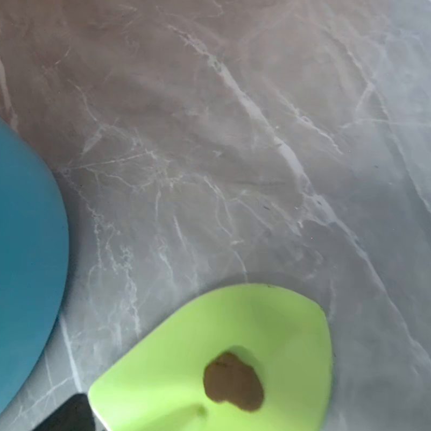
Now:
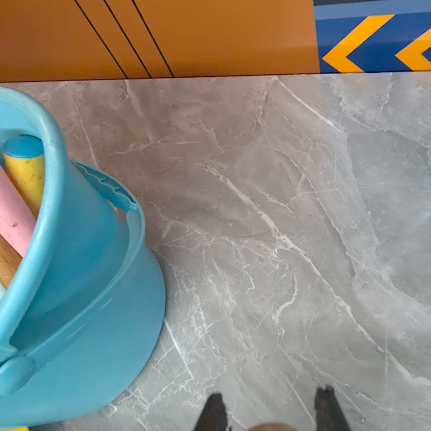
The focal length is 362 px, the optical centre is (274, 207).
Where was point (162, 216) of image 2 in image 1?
[88, 112]
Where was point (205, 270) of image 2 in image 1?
[156, 234]
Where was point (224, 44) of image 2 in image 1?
out of view
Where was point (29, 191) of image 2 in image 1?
out of view
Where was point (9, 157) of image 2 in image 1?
out of view
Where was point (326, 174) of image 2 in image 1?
[414, 92]
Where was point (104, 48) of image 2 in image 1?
out of view
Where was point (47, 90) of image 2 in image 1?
out of view
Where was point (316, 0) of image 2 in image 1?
out of view
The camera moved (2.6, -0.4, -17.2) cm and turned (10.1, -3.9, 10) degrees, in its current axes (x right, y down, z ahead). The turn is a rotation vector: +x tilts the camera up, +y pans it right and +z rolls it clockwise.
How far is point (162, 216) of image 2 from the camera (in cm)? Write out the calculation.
Same point in image 1: (88, 112)
Lens distortion: small, but non-square pixels can throw off triangulation
Estimated depth ≈ 38.2 cm
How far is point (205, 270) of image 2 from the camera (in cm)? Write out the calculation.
Same point in image 1: (156, 234)
Lens distortion: small, but non-square pixels can throw off triangulation
Estimated depth ≈ 34.5 cm
